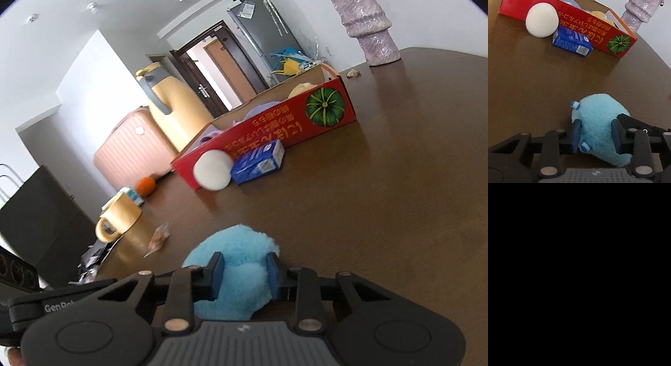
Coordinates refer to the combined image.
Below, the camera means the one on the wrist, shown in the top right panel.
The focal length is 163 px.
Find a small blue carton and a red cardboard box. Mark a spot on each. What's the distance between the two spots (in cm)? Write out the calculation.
Small blue carton: at (572, 42), depth ~ 29.4 cm
Red cardboard box: at (563, 11), depth ~ 29.7 cm
Difference across the image ~ 6.9 cm
Depth difference = 29.7 - 29.4 = 0.3 cm
Distance = sqrt(difference across the image**2 + depth difference**2) = sqrt(6.9**2 + 0.3**2) = 6.9 cm
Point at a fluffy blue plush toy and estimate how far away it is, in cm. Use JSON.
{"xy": [600, 109], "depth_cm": 15.0}
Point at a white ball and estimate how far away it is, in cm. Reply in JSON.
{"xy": [542, 20], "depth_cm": 25.7}
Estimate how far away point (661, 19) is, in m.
0.83
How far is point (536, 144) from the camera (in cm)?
8.5
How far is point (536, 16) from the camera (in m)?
0.25
